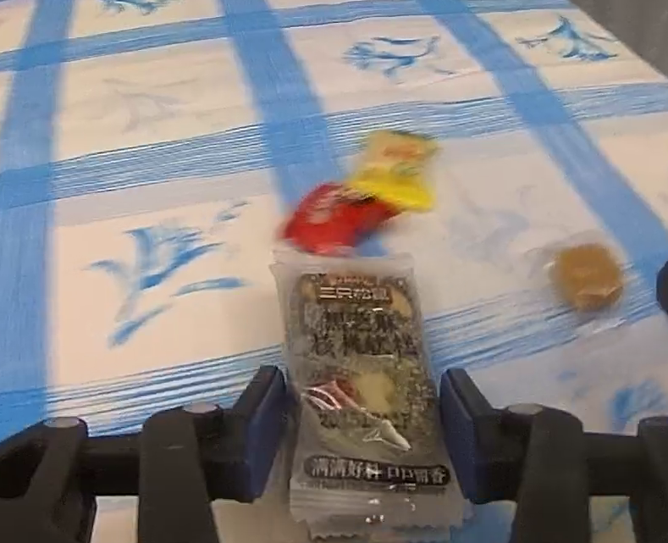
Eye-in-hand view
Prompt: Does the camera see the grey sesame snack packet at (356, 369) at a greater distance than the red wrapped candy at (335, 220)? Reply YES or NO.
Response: NO

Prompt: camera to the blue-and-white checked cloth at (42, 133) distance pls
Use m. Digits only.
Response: 0.255

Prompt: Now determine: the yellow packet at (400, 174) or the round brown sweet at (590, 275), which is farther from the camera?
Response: yellow packet

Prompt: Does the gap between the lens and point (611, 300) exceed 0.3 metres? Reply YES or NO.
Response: NO

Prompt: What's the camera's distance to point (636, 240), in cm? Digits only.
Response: 22.7

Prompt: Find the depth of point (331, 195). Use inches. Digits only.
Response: 8.7

